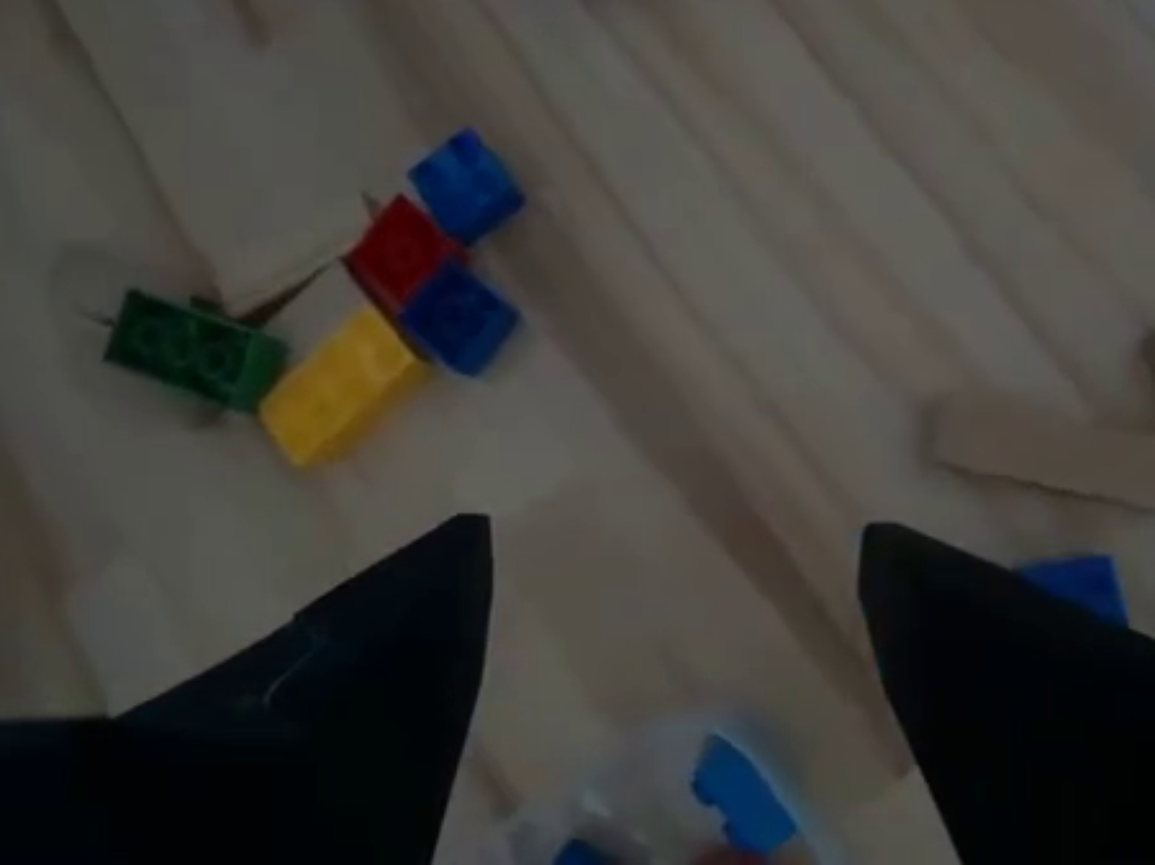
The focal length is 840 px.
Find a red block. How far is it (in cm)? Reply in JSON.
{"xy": [404, 250], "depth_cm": 32.3}
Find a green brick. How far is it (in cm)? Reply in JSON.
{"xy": [193, 350], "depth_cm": 32.1}
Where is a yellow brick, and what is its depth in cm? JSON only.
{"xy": [358, 376], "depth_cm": 32.3}
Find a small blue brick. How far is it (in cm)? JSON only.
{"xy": [465, 186], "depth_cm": 32.1}
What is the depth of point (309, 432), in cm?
32.4
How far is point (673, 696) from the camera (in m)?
0.304
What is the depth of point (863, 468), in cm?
30.0
